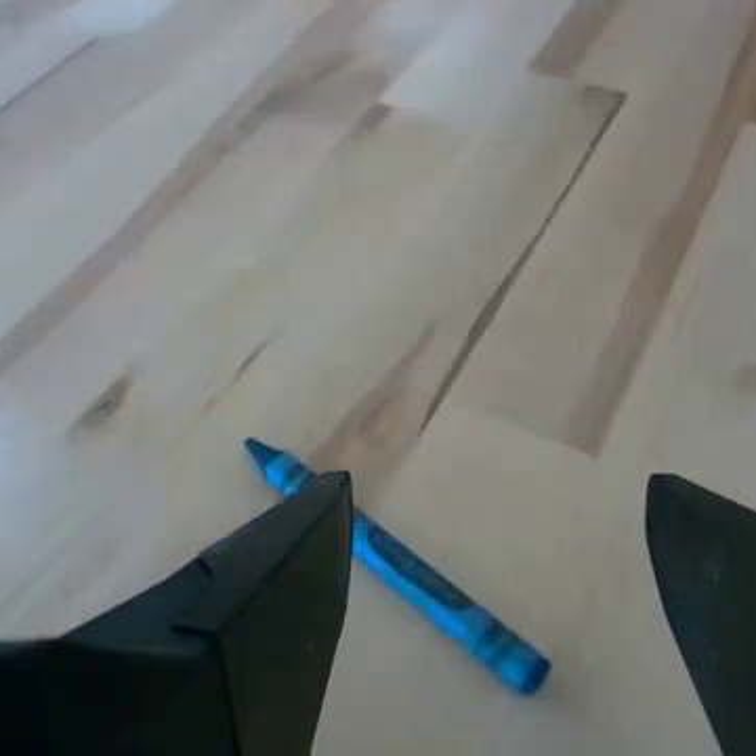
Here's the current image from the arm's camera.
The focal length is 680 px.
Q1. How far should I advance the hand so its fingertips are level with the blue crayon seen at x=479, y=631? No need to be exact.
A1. 2 centimeters

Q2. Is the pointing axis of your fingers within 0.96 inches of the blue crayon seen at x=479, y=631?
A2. No

